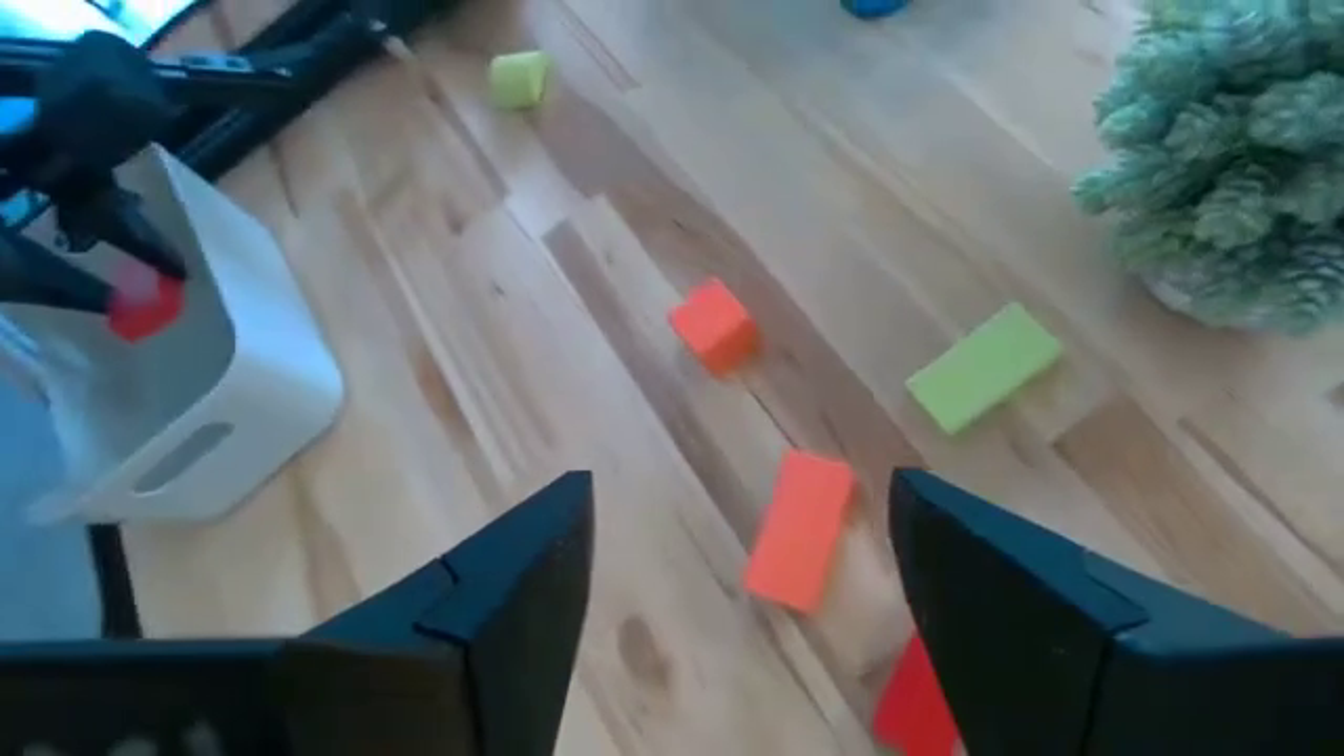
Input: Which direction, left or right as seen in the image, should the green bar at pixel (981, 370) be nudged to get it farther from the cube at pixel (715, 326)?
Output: right
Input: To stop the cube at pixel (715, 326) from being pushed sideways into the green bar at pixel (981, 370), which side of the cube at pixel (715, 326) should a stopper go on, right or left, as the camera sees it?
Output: right
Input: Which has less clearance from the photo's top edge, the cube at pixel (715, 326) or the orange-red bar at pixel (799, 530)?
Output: the cube
